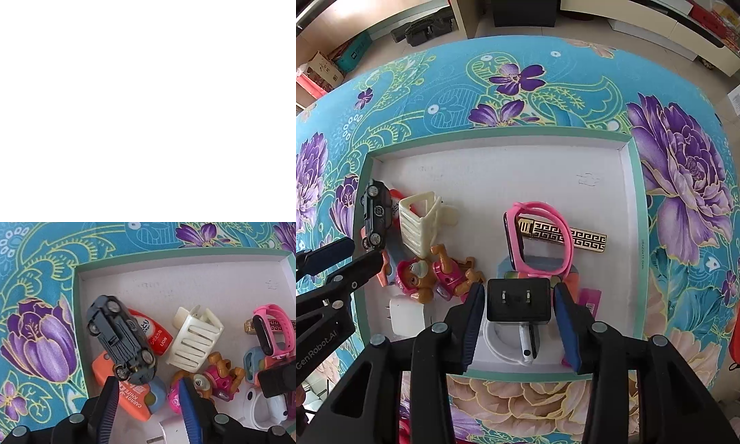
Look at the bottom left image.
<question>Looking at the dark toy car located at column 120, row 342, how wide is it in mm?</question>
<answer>33 millimetres</answer>
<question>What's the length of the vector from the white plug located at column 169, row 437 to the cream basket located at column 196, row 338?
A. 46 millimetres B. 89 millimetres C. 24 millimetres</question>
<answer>B</answer>
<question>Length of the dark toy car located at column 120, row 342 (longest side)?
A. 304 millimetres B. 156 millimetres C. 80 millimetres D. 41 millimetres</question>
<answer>C</answer>
